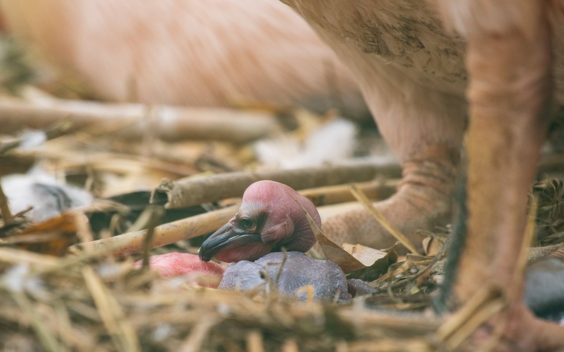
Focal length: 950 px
Distance of the wooden stick seen at 219,221 from the lens? (Unit: centimeters) Just the number.
=> 55.4
